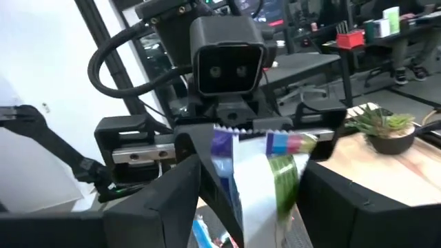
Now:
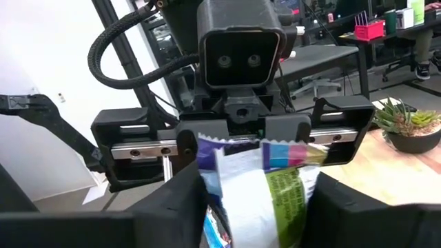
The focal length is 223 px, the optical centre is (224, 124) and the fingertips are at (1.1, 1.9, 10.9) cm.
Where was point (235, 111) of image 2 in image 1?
[226, 116]
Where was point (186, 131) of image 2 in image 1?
[183, 134]
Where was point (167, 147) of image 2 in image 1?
[164, 151]
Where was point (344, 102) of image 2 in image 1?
[322, 105]
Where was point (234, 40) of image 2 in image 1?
[224, 53]
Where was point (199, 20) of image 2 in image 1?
[192, 36]
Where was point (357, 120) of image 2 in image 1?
[333, 121]
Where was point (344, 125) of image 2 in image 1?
[322, 125]
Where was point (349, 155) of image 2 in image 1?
[328, 153]
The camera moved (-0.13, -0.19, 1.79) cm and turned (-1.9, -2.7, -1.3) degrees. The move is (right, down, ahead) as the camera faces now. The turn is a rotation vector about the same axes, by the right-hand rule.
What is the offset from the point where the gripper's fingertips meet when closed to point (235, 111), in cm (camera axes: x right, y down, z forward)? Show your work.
In image 1: (226, 116)
Lens distortion: small
Without the rotation = (226, 116) rotated by (1.9, 2.7, 1.3) degrees = (237, 109)
Parallax in x = 237 - 235 = 2 px, too small to triangulate
Depth ≈ 14.7 cm
Right of the camera = (x - centre x) · depth / focal length = (235 - 224) · 14.7 / 223 = 0.7 cm
Down from the camera = (y - centre y) · depth / focal length = (111 - 124) · 14.7 / 223 = -0.9 cm
From the fingertips = (right, down, depth) - fingertips = (0.7, -0.9, 14.7) - (1.1, 1.9, 10.9) = (-0.4, -2.8, 3.8) cm
Between the fingers? no
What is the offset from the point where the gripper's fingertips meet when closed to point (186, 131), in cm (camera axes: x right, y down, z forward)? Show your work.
In image 1: (183, 134)
Lens distortion: small
Without the rotation = (183, 134) rotated by (1.9, 2.7, 1.3) degrees = (194, 126)
Parallax in x = 194 - 186 = 8 px, too small to triangulate
Depth ≈ 12.6 cm
Right of the camera = (x - centre x) · depth / focal length = (186 - 224) · 12.6 / 223 = -2.1 cm
Down from the camera = (y - centre y) · depth / focal length = (131 - 124) · 12.6 / 223 = 0.4 cm
From the fingertips = (right, down, depth) - fingertips = (-2.1, 0.4, 12.6) - (1.1, 1.9, 10.9) = (-3.2, -1.5, 1.7) cm
Between the fingers? no
